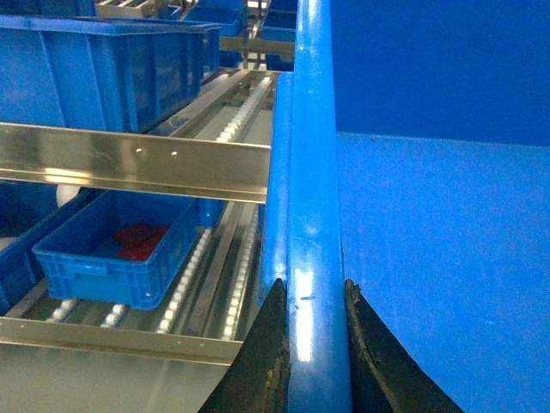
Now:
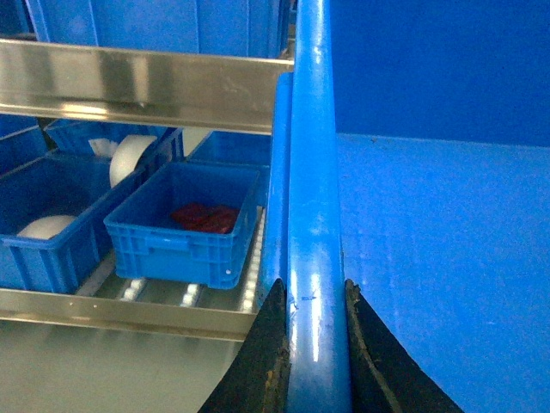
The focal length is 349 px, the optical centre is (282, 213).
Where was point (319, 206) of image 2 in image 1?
moved
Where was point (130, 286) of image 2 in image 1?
[60, 307]
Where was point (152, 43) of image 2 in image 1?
[25, 115]
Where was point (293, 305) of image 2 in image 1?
moved
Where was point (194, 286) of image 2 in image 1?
[119, 307]
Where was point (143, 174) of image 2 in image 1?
[89, 197]
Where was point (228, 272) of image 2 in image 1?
[147, 294]
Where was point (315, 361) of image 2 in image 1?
moved
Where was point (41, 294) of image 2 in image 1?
out of view
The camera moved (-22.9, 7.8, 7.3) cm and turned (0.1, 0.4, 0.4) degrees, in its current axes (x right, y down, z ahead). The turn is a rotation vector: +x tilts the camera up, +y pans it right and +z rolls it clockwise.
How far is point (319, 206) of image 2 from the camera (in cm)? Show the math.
Same point in image 1: it moved, so can't triangulate
Depth ≈ 10.1 cm
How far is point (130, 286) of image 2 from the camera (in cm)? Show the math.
Same point in image 1: (60, 307)
Lens distortion: small
Corrected for the turn = (60, 307) rotated by (-0.1, -0.4, -0.4) degrees = (57, 310)
Shift in x = 57 - 130 = -73 px
Pixels from centre = 57 - 282 = -225 px
Depth = (focal length * move right - pixels from centre * move ahead) / shift = (349 * (-22.9) - (-225) * 7.3) / (-73) = (-7992.1 - (-1642.5)) / (-73) = -6349.6 / (-73) = 87.0 cm
